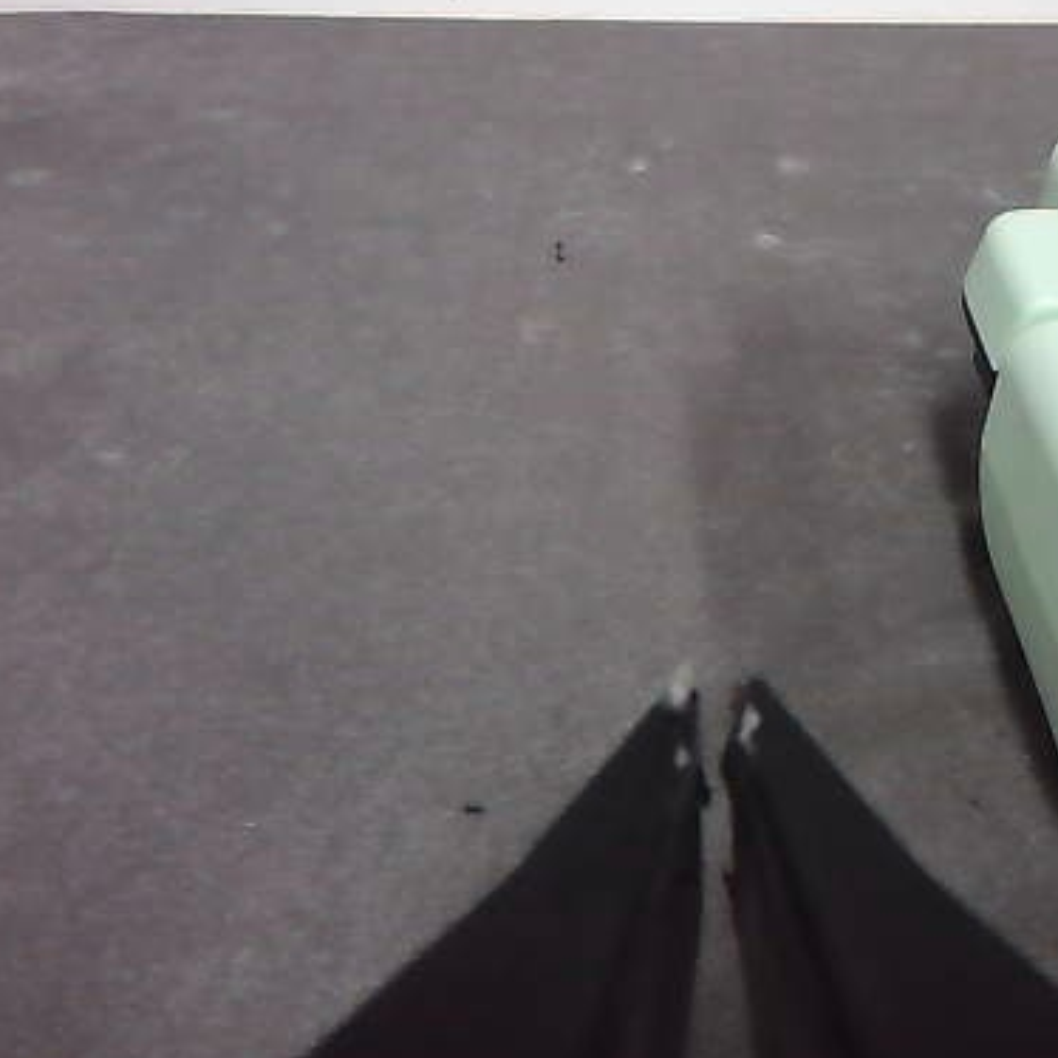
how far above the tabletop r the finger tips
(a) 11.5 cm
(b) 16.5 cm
(a) 11.5 cm
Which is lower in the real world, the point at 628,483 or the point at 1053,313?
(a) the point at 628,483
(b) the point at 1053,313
(a) the point at 628,483
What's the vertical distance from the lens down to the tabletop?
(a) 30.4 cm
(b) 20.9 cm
(b) 20.9 cm
